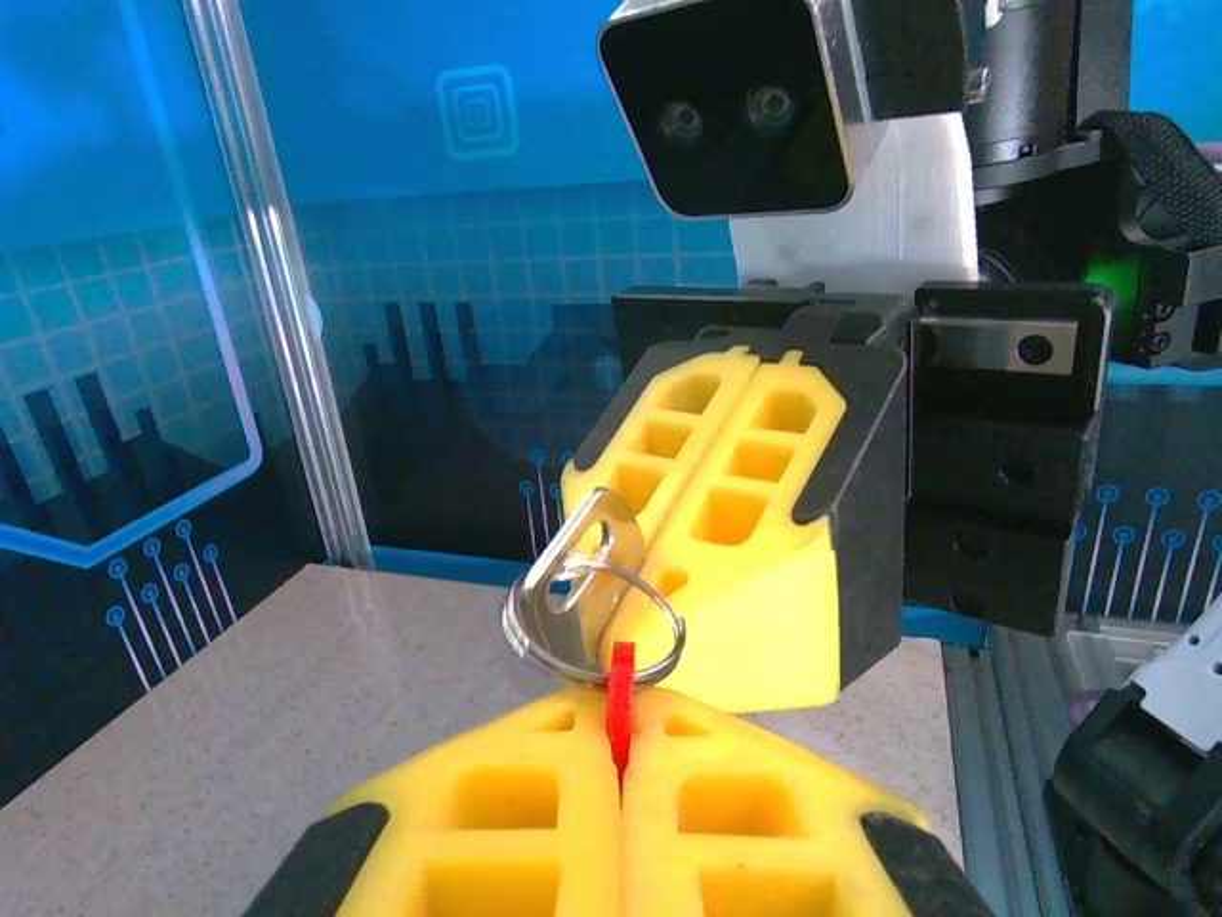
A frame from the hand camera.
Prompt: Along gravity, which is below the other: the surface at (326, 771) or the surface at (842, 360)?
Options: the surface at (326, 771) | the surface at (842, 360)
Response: the surface at (326, 771)

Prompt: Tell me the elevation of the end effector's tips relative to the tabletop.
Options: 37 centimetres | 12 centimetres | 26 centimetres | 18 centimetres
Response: 37 centimetres

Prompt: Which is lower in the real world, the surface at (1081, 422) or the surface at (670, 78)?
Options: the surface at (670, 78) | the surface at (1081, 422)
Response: the surface at (1081, 422)

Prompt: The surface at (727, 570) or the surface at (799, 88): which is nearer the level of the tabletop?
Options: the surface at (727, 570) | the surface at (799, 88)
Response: the surface at (727, 570)

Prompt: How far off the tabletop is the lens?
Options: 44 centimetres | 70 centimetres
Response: 44 centimetres

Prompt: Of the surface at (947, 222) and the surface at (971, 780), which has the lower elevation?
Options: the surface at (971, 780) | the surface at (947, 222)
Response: the surface at (971, 780)

